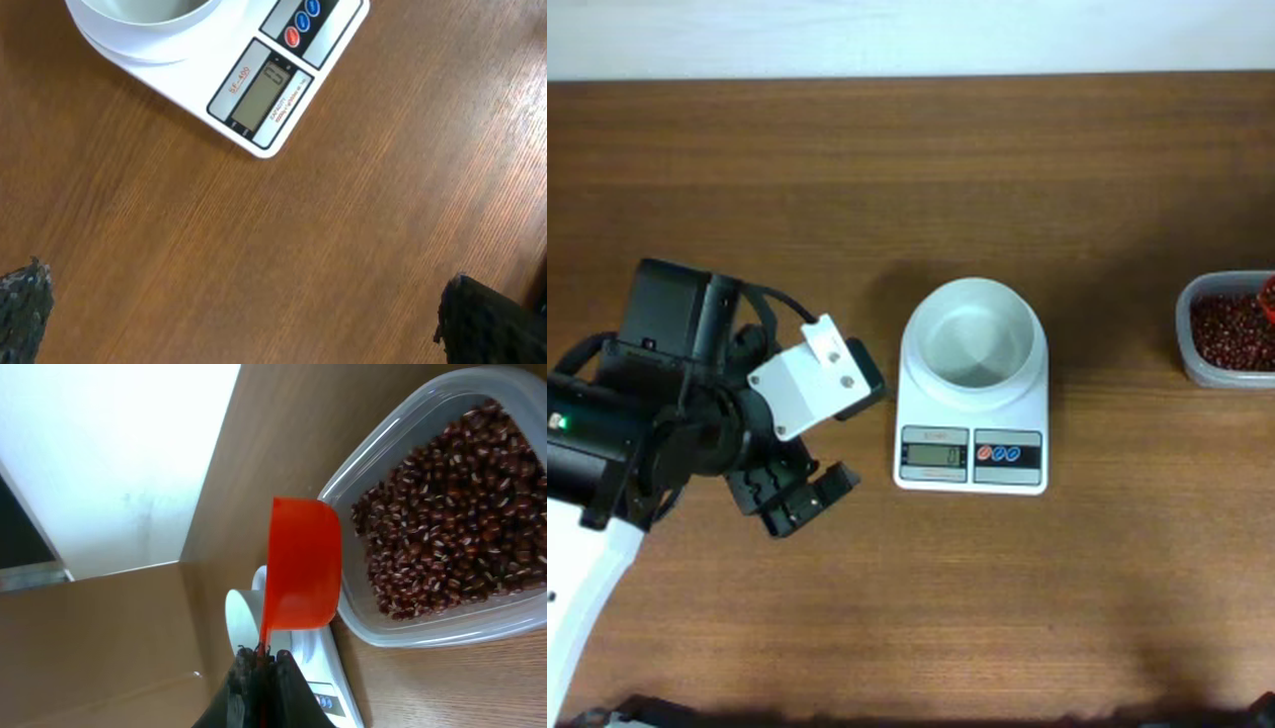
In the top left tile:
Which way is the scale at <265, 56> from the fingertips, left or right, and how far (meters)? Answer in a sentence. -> I need to move sideways to line up with the scale at <265, 56>, and the move is 0.010 meters to the right.
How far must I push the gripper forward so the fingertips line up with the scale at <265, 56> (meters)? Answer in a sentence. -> Along where the gripper points, the separation between its tips and the scale at <265, 56> is 0.243 meters.
